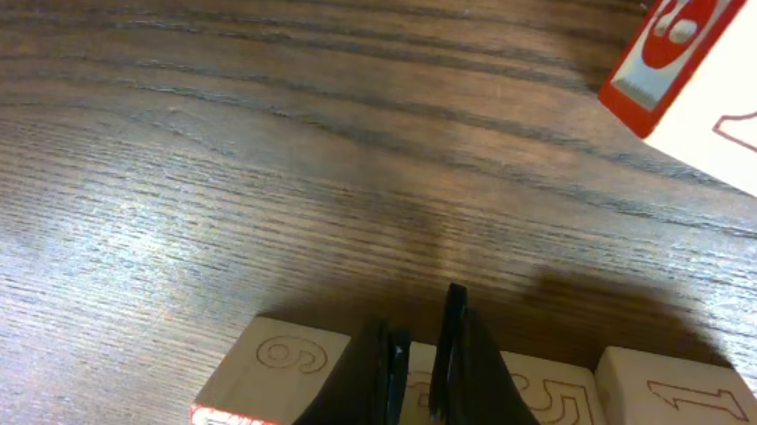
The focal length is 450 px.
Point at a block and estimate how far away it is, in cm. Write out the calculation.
Location: (657, 389)
Edges: (597, 385), (746, 385)
Apparent span = 746 − 597 = 149 px
Physical span ≈ 3.2 cm
Distance = focal length × physical span ÷ apparent span = 450 × 3.2 ÷ 149 = 9.7 cm
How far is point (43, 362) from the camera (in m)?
0.151
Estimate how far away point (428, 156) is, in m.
0.100
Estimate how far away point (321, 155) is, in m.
0.104
